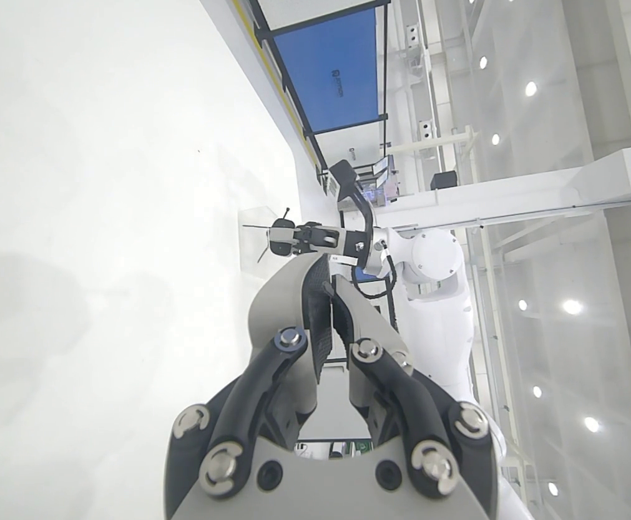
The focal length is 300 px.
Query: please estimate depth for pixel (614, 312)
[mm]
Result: Approx. 2678 mm.
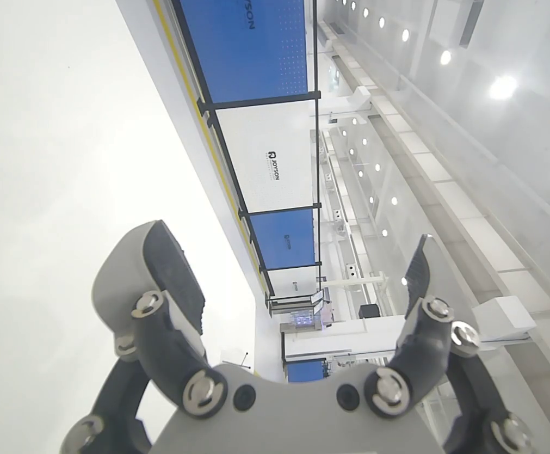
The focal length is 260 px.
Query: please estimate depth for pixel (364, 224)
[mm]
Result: Approx. 6327 mm.
